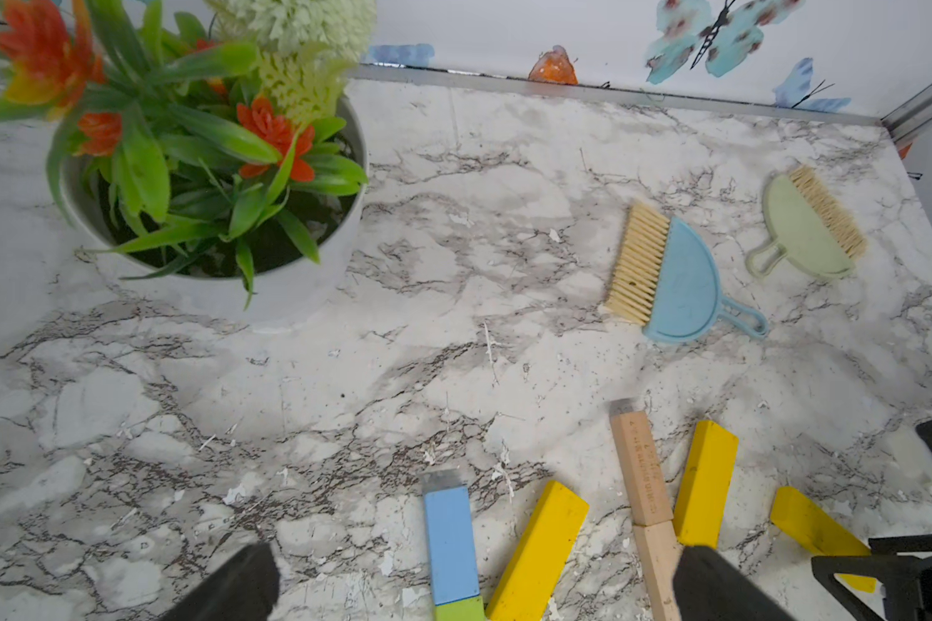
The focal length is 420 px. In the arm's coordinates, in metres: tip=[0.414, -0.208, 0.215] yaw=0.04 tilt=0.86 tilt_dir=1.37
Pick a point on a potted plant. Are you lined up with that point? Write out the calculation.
Potted plant: pixel (206, 153)
Where the gripper would land, going straight down: (392, 518)
Gap right in the image ≈ -0.086 m
Gap up in the image ≈ 0.117 m
Image right, in the arm's axes = (cos(yaw), sin(yaw)) = (cos(0.04), sin(0.04)) = (0.999, 0.040)
Image up, in the arm's axes = (-sin(yaw), cos(yaw)) = (-0.040, 0.999)
Move = gap right * image right + gap up * image up = -0.086 * (0.999, 0.040) + 0.117 * (-0.040, 0.999) = (-0.091, 0.113) m
New position = tip + move = (0.414, -0.208) + (-0.091, 0.113) = (0.323, -0.095) m
Length of the move = sqrt((-0.091)^2 + 0.113^2) = 0.145 m
Lined up (within 0.02 m)? 0.145 >= 0.02, so no
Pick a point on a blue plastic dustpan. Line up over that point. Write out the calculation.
Blue plastic dustpan: pixel (690, 302)
Where the gripper would land, going straight down: (392, 518)
Gap right in the image ≈ 0.254 m
Gap up in the image ≈ 0.166 m
Image right, in the arm's axes = (cos(yaw), sin(yaw)) = (cos(0.04), sin(0.04)) = (0.999, 0.040)
Image up, in the arm's axes = (-sin(yaw), cos(yaw)) = (-0.040, 0.999)
Move = gap right * image right + gap up * image up = 0.254 * (0.999, 0.040) + 0.166 * (-0.040, 0.999) = (0.247, 0.176) m
New position = tip + move = (0.414, -0.208) + (0.247, 0.176) = (0.661, -0.032) m
Length of the move = sqrt(0.247^2 + 0.176^2) = 0.303 m
Already lined up (within 0.02 m)? 0.303 >= 0.02, so no
